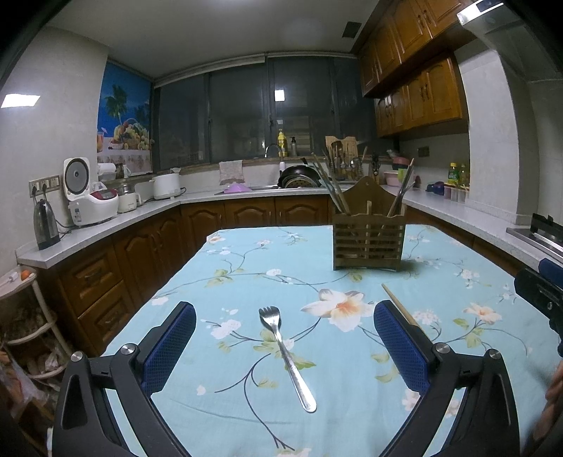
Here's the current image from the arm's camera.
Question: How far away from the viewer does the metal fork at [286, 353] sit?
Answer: roughly 23.7 centimetres

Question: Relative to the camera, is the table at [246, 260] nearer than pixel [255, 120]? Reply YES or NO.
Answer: YES

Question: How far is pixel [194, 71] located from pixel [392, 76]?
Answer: roughly 181.5 centimetres

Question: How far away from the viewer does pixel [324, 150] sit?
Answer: roughly 198.2 centimetres

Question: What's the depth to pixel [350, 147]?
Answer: roughly 181.2 centimetres

